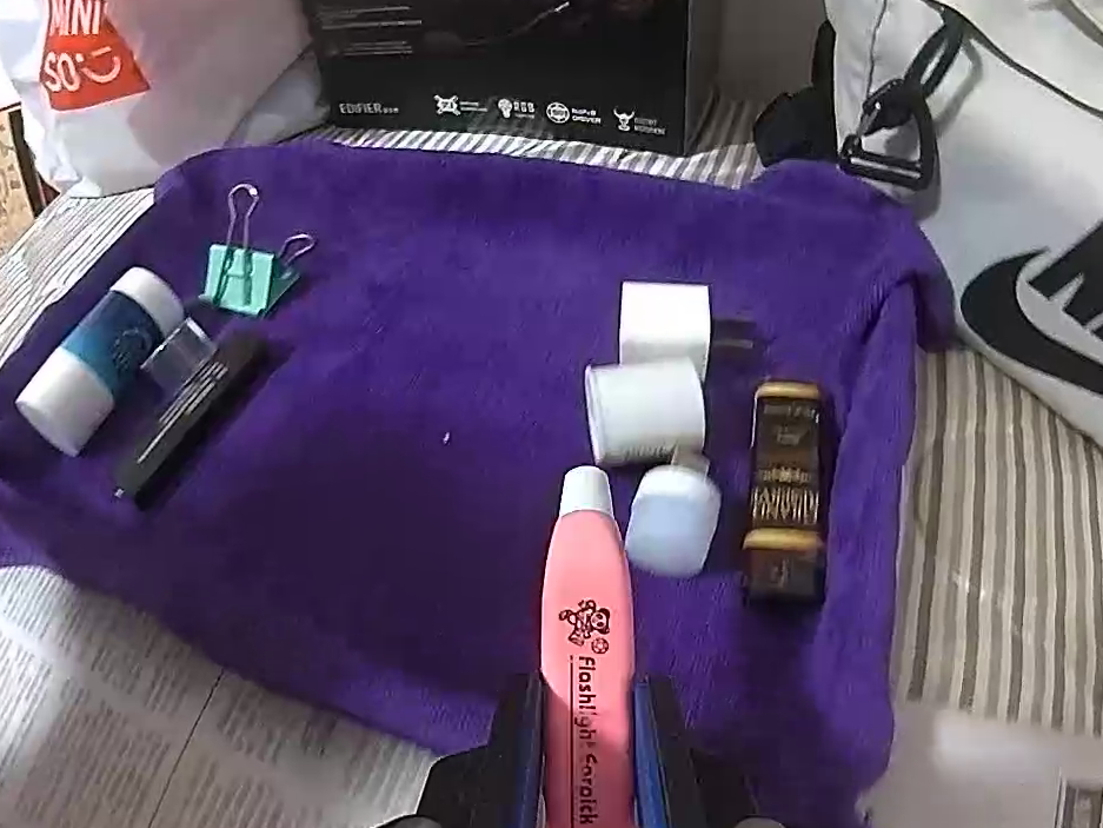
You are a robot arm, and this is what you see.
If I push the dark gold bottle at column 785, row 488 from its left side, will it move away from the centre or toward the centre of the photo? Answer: away from the centre
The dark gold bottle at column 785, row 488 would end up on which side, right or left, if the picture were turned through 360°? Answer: right
